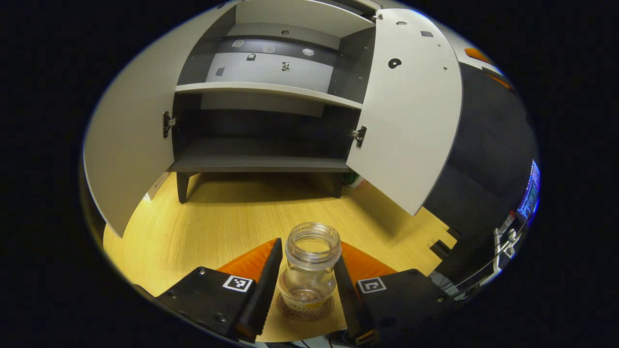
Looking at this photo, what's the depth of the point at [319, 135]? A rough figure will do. The camera is 56 cm from the point at [319, 135].
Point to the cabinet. [261, 121]
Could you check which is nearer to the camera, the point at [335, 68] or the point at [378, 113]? The point at [378, 113] is closer.
